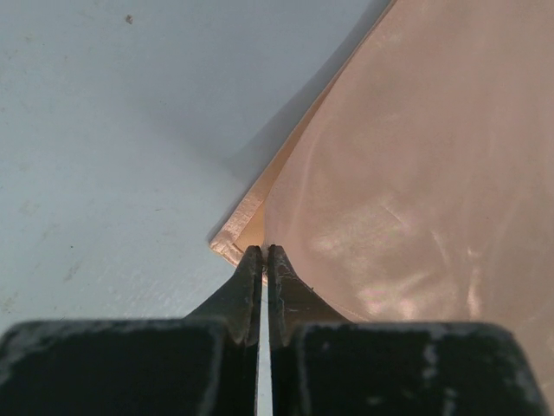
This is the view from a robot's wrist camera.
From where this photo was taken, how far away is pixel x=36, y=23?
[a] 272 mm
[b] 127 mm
b
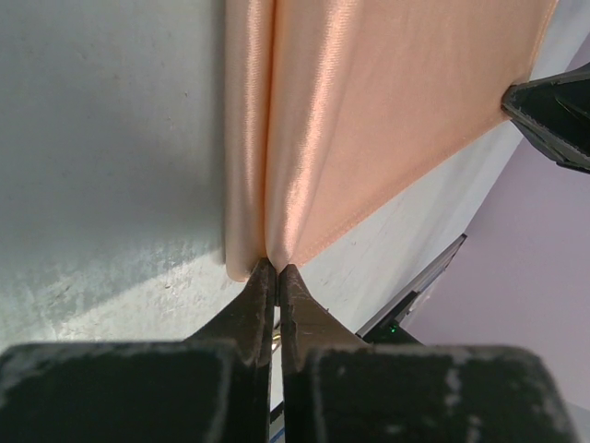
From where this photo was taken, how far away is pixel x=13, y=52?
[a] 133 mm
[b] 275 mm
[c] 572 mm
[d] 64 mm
d
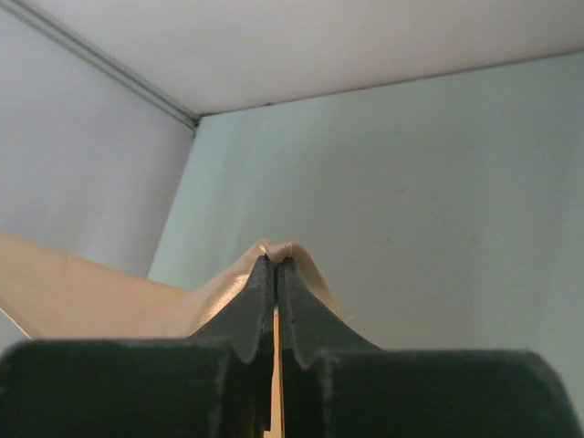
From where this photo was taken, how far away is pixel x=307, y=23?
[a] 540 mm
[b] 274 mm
a
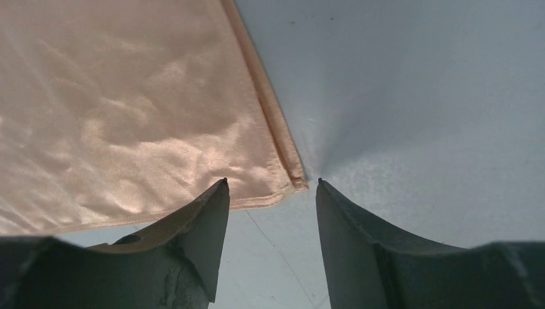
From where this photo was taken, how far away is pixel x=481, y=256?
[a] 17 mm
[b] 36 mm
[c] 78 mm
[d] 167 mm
b
